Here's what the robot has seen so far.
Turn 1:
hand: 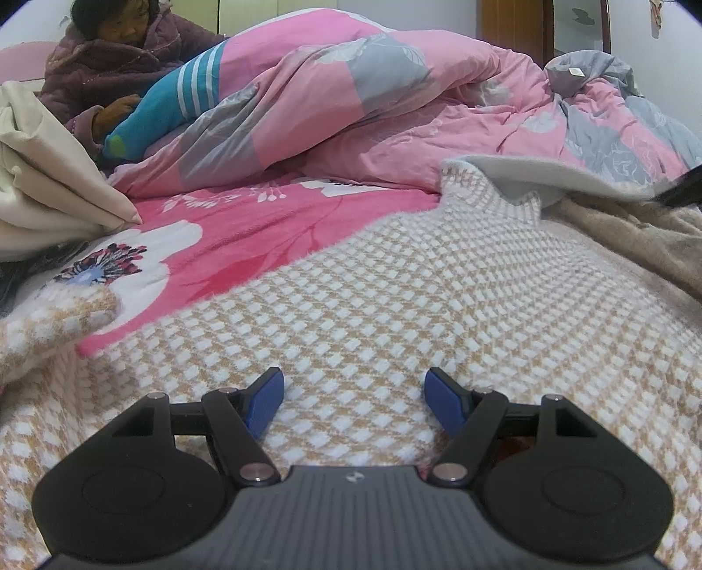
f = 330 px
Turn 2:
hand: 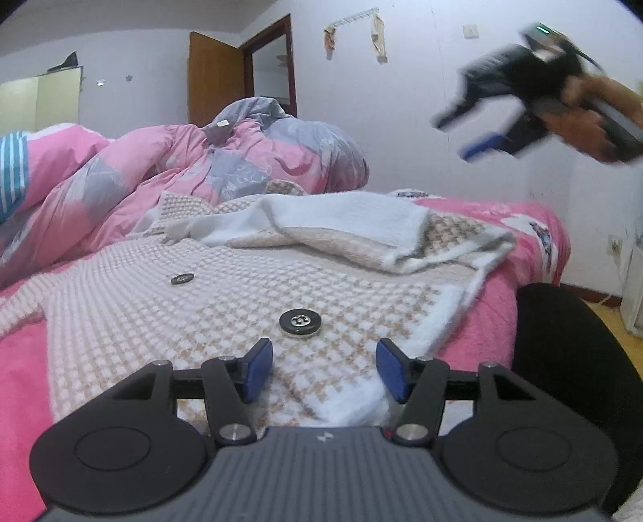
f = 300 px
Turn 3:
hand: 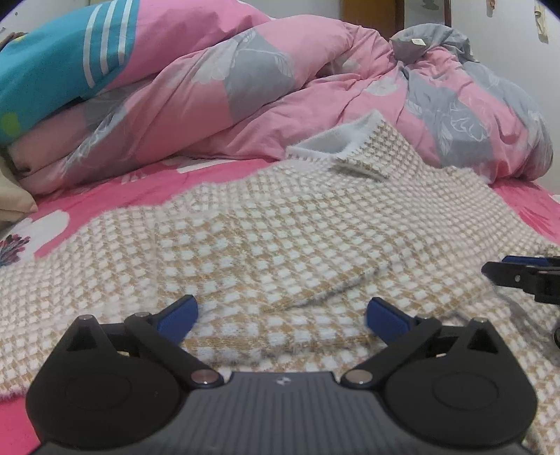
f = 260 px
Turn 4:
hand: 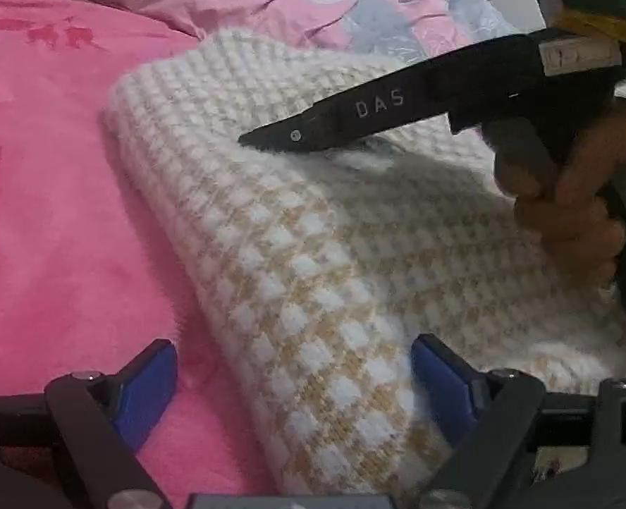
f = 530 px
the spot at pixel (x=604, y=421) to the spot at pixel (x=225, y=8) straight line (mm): 760
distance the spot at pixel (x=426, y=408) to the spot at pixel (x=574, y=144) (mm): 125
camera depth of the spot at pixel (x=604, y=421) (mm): 79
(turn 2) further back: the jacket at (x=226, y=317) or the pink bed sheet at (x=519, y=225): pink bed sheet
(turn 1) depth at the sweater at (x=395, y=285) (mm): 218
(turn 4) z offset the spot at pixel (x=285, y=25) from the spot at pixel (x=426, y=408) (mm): 609
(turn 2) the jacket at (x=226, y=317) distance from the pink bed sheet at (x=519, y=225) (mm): 518
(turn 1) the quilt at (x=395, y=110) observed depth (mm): 460
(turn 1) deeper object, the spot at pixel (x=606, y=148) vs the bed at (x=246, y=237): spot at pixel (x=606, y=148)
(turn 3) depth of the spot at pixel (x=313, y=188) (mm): 269
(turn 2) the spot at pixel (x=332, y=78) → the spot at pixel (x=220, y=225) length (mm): 1768
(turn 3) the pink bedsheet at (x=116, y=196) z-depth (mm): 290
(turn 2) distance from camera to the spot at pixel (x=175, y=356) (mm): 164
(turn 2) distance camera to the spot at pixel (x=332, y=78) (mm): 1716
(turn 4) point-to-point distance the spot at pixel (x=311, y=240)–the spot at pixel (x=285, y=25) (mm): 664
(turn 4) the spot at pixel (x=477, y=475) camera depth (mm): 69
